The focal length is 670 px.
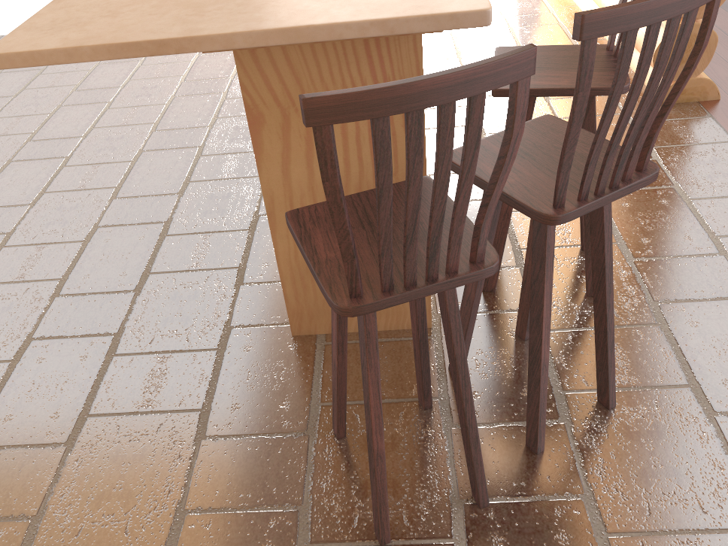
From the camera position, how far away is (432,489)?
1.97m

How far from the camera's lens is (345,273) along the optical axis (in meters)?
1.31

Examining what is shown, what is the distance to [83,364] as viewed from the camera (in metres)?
2.54

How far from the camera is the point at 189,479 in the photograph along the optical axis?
207cm

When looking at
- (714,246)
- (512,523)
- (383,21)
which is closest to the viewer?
(383,21)

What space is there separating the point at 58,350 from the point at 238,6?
1.61 meters

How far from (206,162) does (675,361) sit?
264 centimetres

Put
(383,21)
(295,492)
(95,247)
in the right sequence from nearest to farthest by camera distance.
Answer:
(383,21)
(295,492)
(95,247)

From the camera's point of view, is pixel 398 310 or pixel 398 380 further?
pixel 398 310

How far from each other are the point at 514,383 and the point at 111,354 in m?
1.52

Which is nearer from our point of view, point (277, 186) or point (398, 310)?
point (277, 186)

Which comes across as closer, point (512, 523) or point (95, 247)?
point (512, 523)

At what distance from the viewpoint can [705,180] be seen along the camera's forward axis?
10.4 feet

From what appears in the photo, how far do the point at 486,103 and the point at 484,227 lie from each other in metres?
2.93

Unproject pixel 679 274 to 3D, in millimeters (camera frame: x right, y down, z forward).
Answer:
(1249, 5, 2653)

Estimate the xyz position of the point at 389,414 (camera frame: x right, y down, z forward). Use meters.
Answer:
(0.09, 0.47, 2.21)

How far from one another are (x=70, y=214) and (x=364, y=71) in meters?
2.18

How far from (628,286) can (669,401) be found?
590 millimetres

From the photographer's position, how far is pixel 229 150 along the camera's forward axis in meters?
3.89

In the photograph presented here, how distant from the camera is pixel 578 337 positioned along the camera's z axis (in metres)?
2.42

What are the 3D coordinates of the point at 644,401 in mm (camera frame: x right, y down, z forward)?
(909, 415, 2163)

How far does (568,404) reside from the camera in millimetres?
2178

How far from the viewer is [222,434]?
2204 millimetres
